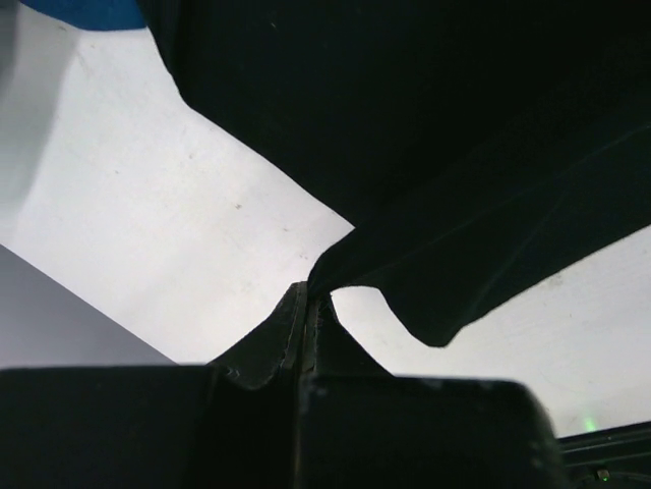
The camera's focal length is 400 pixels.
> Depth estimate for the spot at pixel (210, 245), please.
Roughly 0.253 m from the viewpoint.
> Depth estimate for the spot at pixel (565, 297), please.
Roughly 0.213 m from the viewpoint.
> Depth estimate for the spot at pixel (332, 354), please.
Roughly 0.083 m from the viewpoint.
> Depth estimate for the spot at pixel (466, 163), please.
Roughly 0.177 m from the viewpoint.
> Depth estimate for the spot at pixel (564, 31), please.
Roughly 0.138 m from the viewpoint.
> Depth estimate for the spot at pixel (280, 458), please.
Roughly 0.065 m from the viewpoint.
